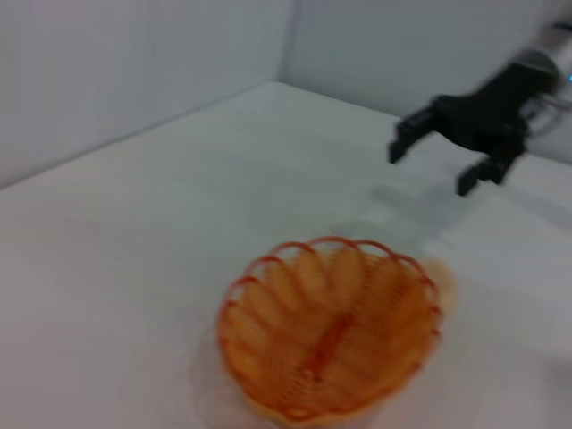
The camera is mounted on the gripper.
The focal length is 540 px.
Find the distance between the surface at x=254, y=162 and the camera. In millimetres, please. Answer in a sentence.
Answer: That's 516mm.
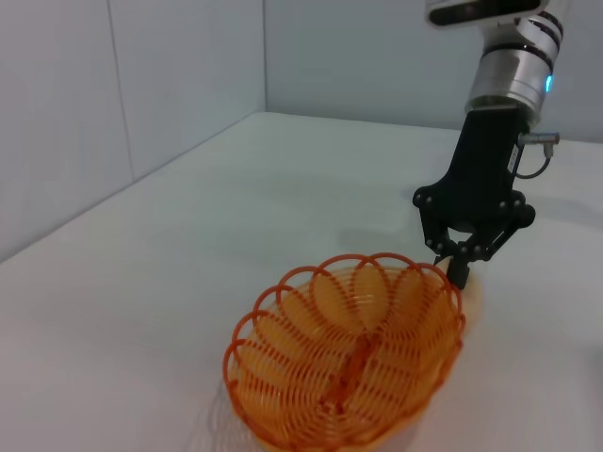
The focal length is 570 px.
Find the distance between the surface at x=402, y=216 and the camera. In millimetres, please. Answer in a sentence.
Answer: That's 624mm.
